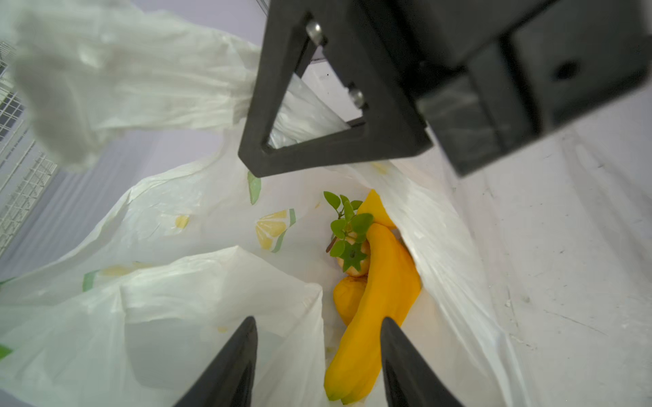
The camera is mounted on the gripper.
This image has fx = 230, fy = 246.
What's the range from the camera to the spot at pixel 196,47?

7.4 cm

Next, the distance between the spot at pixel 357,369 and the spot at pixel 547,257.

24.1 cm

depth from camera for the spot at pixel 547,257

25.7 cm

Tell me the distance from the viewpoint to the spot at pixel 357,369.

22.8 cm

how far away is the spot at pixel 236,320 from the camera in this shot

14.9 cm

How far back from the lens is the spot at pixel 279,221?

29.0 cm

